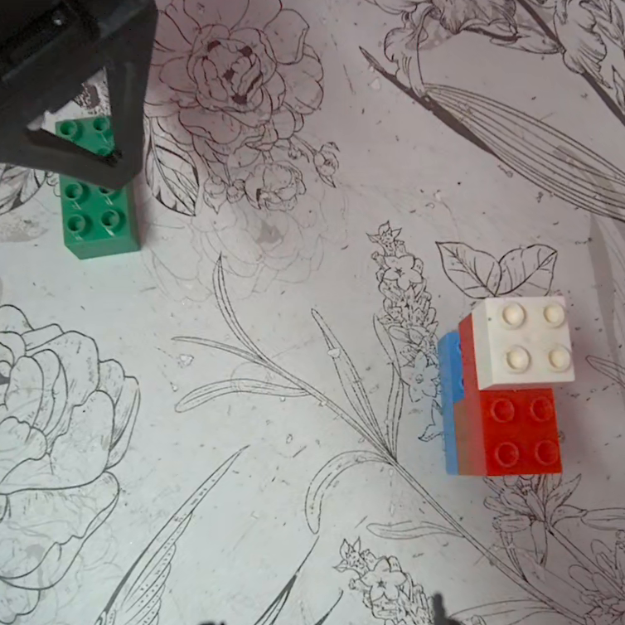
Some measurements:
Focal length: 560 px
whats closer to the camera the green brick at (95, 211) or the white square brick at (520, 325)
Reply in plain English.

Depth-wise, of the green brick at (95, 211) and the white square brick at (520, 325), the nearer is the white square brick.

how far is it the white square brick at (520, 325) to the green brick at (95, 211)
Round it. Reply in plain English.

From the white square brick at (520, 325) to the green brick at (95, 211) it is 8 inches.

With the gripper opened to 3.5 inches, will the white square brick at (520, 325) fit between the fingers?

Yes.

